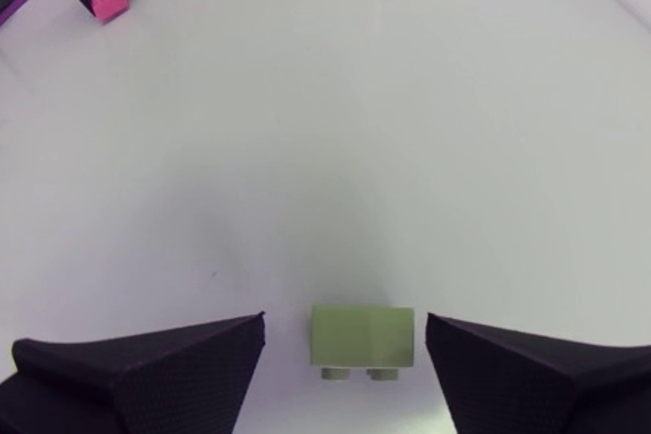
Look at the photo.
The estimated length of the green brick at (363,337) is 3.2 centimetres.
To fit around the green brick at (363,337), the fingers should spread 1.9 centimetres.
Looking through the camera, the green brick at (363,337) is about 9.7 centimetres away.
